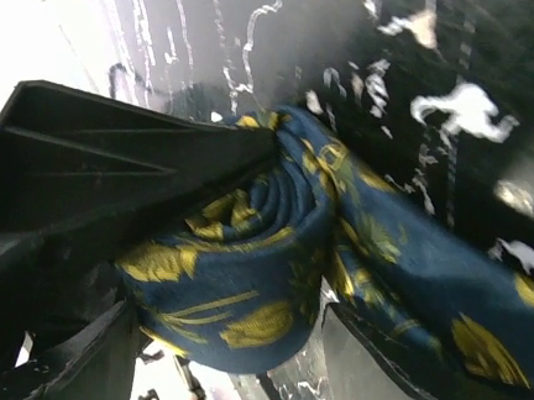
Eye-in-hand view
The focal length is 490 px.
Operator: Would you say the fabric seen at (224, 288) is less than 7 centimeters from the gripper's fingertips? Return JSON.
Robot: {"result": true}
